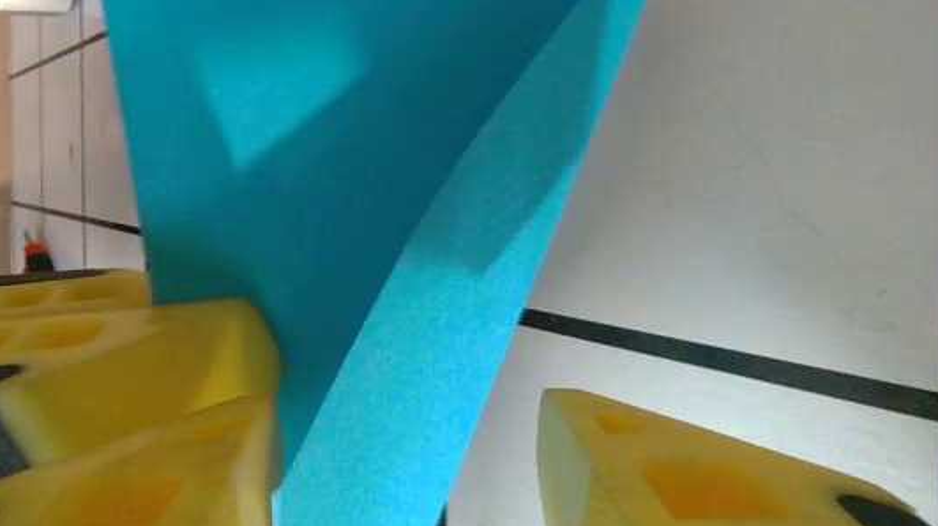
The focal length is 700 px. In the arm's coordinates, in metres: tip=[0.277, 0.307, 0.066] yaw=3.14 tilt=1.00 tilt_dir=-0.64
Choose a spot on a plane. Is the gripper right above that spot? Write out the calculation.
Plane: pixel (359, 186)
Where the gripper would land: (641, 368)
Error right in the picture ≈ -0.015 m
Error up in the picture ≈ 0.034 m
Picture right, in the arm's axes = (cos(yaw), sin(yaw)) = (cos(3.14), sin(3.14)) = (-1.000, 0.002)
Picture up, in the arm's axes = (-sin(yaw), cos(yaw)) = (-0.002, -1.000)
Move = error right · picture right + error up · picture up = -0.015 · (-1.000, 0.002) + 0.034 · (-0.002, -1.000) = (0.015, -0.034) m
Goal = tip + move = (0.277, 0.307) + (0.015, -0.034) = (0.292, 0.273) m
Distance to move = √(0.015² + (-0.034)²) = 0.037 m
Lined up (within 0.02 m)? 0.037 ≥ 0.02, so no
